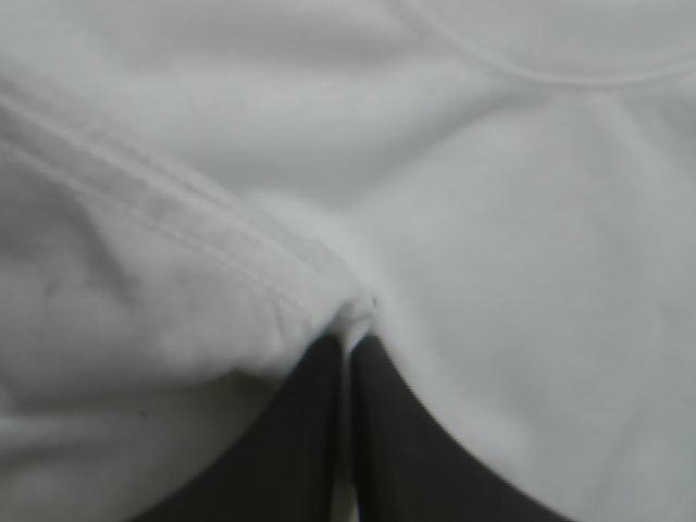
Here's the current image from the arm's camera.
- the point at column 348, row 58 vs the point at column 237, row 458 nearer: point at column 237, row 458
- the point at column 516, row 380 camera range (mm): 156
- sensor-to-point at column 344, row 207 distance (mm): 137
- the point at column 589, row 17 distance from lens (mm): 155
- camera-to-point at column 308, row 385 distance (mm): 93
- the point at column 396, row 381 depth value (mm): 95
